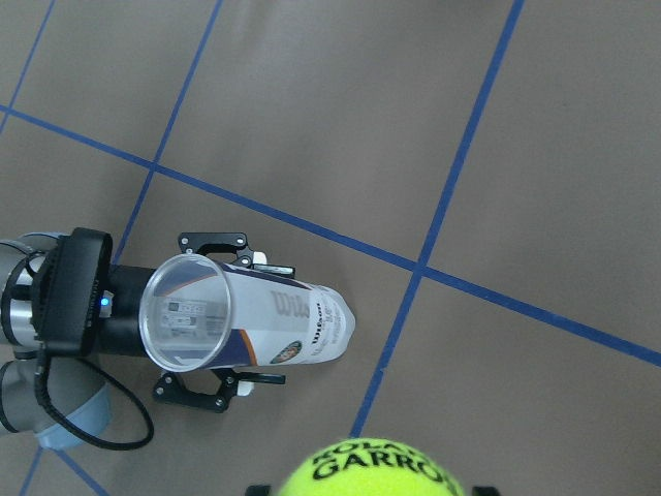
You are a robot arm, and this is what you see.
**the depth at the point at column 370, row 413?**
Approx. 0.461 metres

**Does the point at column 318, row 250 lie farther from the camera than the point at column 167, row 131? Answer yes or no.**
No

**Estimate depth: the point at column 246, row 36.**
Approx. 0.624 metres

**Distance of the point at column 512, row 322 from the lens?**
Approx. 0.419 metres

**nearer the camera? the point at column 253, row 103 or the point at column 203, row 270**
The point at column 203, row 270

